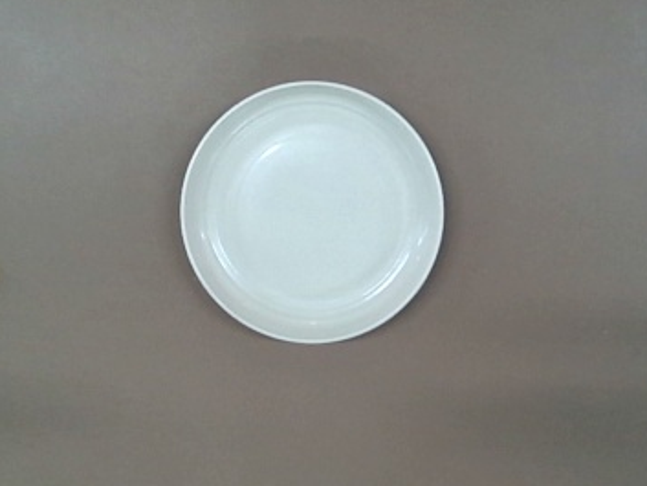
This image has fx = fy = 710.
What is the distance between the camera and the point at [263, 380]?
[A] 68 inches
[B] 23 inches
[C] 13 inches
[D] 39 inches
[B] 23 inches
What is the distance between the camera and the point at [140, 224]?
[A] 22 inches
[B] 5 inches
[C] 48 inches
[D] 10 inches
[A] 22 inches
What is the distance between the camera and the point at [301, 376]?
[A] 23 inches
[B] 16 inches
[A] 23 inches
What is the distance between the camera and the point at [28, 327]?
[A] 7 inches
[B] 23 inches
[C] 15 inches
[D] 10 inches
[B] 23 inches
What is the distance between the camera and the point at [451, 252]?
[A] 59 inches
[B] 36 inches
[C] 22 inches
[C] 22 inches
What is the distance between the camera and the point at [488, 131]?
[A] 34 inches
[B] 83 inches
[C] 22 inches
[D] 53 inches
[C] 22 inches
